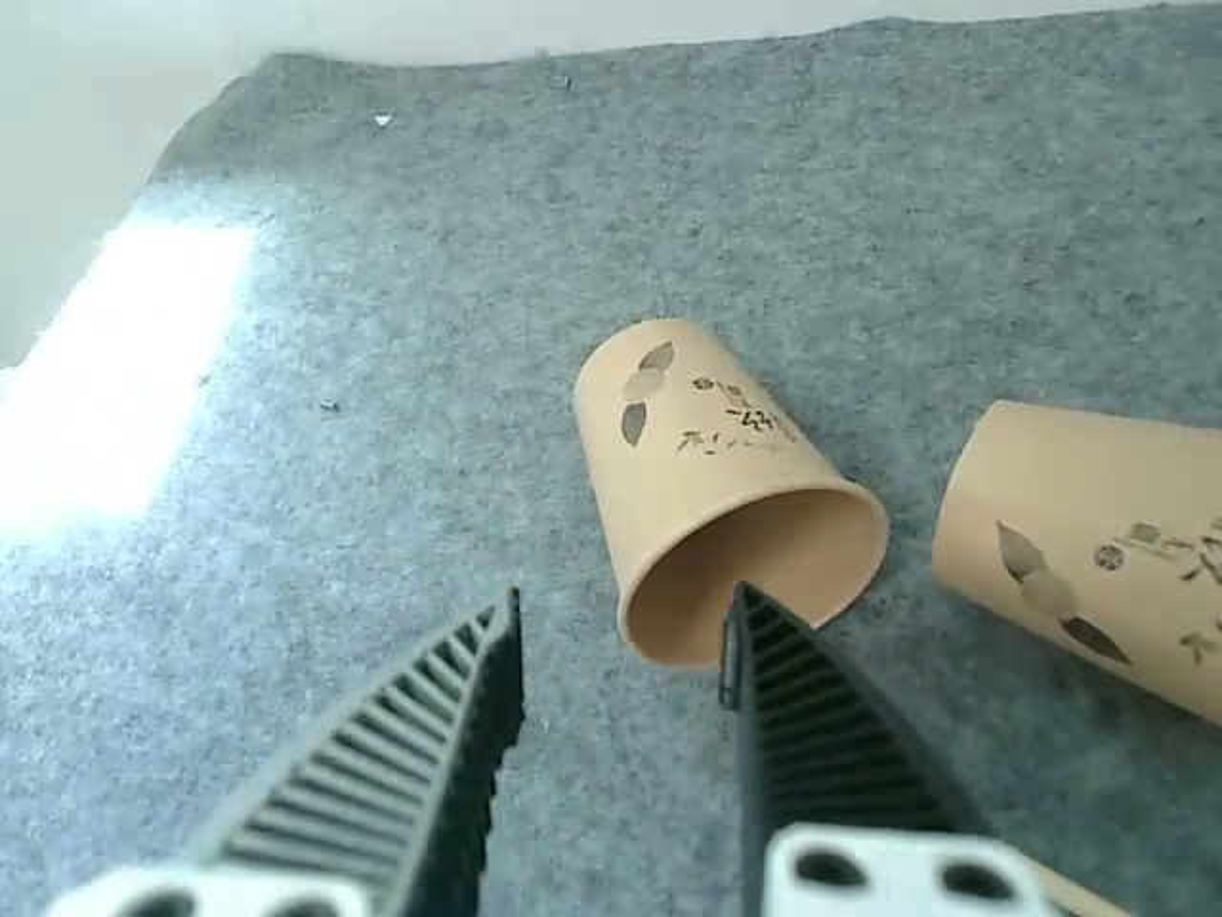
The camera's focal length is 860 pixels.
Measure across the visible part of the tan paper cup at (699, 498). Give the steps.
Real span ≈ 6.4 cm
Opposite edges: (617, 581), (786, 412)
Span in the image = √((786 − 617)² + (581 − 412)²) = 239 px
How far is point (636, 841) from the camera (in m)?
0.232
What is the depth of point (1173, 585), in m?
0.178
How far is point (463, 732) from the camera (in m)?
0.095
